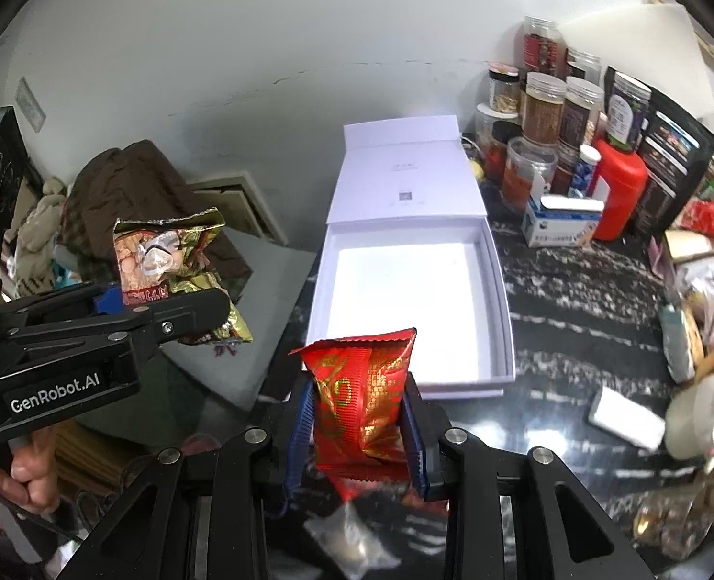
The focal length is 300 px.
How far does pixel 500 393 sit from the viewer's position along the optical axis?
29.3 centimetres

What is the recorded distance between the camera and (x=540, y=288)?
0.352 m

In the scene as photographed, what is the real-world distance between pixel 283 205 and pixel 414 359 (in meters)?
0.773

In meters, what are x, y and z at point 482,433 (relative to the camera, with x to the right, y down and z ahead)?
(0.138, 0.156, 0.276)

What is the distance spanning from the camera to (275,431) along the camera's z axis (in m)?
0.077

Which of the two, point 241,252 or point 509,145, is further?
point 241,252

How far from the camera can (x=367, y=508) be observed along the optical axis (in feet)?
0.837

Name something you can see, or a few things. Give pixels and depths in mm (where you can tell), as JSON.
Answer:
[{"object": "red bottle", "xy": [620, 195]}, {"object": "clear wrapper", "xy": [352, 544]}, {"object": "grey cushion", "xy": [261, 286], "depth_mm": 829}, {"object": "red packet", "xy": [362, 396], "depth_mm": 94}]

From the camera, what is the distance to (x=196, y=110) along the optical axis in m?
0.651

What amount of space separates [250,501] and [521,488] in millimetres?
70

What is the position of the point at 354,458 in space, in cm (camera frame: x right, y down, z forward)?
(-0.1, 6.1, 9.5)

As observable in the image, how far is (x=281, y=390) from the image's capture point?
0.352 meters

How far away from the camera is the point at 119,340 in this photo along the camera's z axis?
63mm

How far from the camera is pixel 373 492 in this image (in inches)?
10.44

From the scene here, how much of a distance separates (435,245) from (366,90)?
0.387 metres

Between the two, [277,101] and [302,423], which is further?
[277,101]

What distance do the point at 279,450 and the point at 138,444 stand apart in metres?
1.307

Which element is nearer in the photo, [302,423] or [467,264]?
[302,423]
